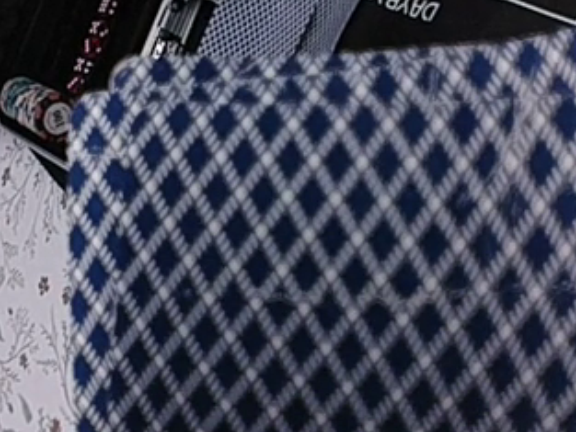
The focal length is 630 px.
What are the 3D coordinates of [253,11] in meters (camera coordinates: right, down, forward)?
(-0.021, -0.119, 0.354)

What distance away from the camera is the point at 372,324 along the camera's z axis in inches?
1.97

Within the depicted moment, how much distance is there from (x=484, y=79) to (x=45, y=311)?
0.500 metres

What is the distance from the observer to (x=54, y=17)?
528mm

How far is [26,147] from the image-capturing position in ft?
1.840

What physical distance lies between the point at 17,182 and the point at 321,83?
56.9 cm

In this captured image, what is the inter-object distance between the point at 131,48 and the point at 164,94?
43.3 centimetres

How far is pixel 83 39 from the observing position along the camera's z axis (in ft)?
1.641

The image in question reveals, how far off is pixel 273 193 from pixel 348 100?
0.010 metres

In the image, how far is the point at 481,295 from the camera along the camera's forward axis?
0.048m

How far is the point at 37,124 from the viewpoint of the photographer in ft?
1.559

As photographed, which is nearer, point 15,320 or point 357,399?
point 357,399

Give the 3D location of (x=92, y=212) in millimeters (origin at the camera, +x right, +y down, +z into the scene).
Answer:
(-18, 0, 58)

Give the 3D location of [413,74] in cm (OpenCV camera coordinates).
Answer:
(1.0, -1.2, 5.0)

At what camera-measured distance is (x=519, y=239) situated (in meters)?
0.046

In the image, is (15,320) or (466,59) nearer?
(466,59)

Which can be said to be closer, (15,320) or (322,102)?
(322,102)

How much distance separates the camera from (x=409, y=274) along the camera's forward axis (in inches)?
1.94

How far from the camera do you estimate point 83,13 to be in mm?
512
